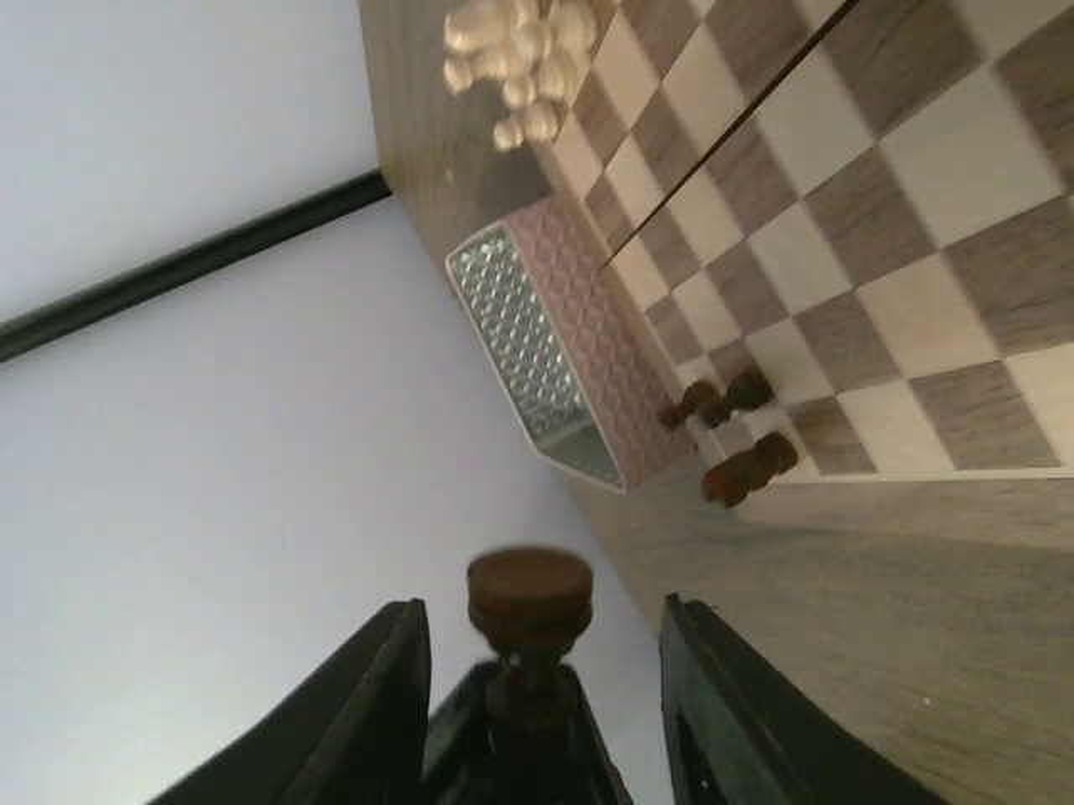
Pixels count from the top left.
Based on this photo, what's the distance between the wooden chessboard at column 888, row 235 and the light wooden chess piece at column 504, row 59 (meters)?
Approx. 0.200 meters.
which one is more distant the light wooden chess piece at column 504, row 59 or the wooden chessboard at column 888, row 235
The light wooden chess piece.
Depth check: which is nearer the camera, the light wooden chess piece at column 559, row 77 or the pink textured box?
The light wooden chess piece.
